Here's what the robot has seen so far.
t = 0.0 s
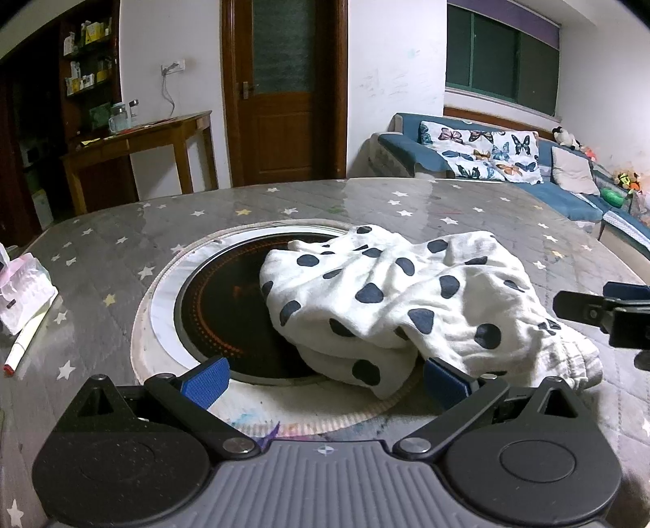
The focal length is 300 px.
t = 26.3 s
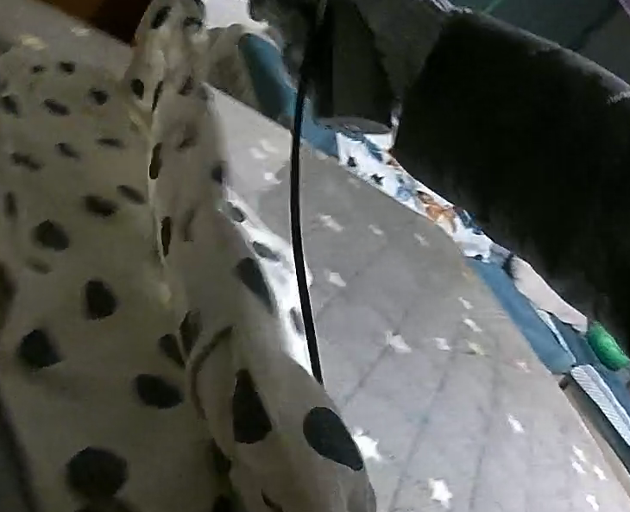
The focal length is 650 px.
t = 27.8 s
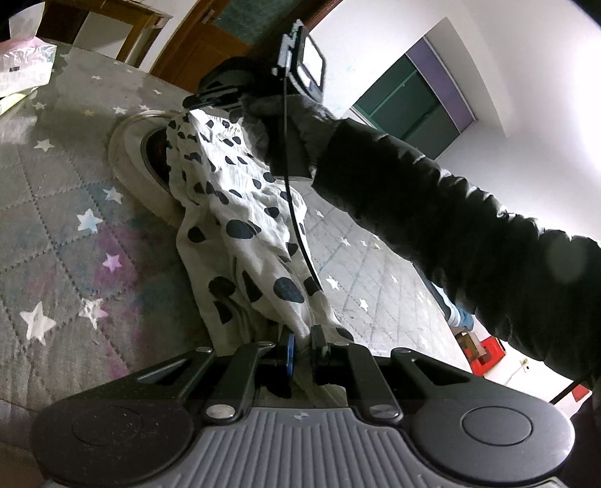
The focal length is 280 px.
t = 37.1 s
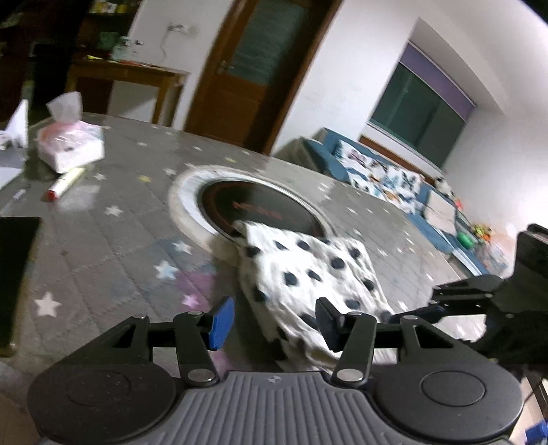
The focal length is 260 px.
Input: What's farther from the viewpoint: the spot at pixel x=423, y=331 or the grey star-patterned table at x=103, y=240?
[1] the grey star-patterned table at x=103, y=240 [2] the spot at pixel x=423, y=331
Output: [1] the grey star-patterned table at x=103, y=240
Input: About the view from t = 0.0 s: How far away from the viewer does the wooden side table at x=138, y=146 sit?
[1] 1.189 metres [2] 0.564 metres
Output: [1] 1.189 metres
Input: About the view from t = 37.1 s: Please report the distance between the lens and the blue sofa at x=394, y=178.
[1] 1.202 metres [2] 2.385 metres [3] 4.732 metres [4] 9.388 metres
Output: [2] 2.385 metres
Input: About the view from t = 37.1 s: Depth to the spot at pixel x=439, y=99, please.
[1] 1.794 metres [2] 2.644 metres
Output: [2] 2.644 metres
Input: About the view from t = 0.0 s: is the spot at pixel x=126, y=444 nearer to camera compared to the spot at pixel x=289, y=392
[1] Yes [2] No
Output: [1] Yes
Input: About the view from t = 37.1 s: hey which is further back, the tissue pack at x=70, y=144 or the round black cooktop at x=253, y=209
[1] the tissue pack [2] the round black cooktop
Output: [2] the round black cooktop
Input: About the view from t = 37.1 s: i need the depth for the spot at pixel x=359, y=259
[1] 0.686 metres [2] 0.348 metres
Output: [2] 0.348 metres
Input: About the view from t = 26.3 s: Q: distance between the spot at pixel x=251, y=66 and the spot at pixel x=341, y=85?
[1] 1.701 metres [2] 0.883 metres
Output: [1] 1.701 metres
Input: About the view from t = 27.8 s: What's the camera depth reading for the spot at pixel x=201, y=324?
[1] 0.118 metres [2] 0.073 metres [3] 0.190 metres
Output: [3] 0.190 metres
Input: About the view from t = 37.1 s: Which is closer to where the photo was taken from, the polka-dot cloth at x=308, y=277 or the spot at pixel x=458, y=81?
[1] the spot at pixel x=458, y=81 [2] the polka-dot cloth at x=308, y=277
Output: [2] the polka-dot cloth at x=308, y=277
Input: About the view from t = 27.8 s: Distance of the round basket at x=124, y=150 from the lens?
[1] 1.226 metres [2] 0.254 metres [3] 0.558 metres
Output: [2] 0.254 metres
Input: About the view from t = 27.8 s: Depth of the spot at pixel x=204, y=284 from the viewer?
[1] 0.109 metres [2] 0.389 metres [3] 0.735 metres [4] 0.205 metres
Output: [4] 0.205 metres
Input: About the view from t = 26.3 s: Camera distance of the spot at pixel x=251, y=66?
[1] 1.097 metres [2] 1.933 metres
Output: [2] 1.933 metres
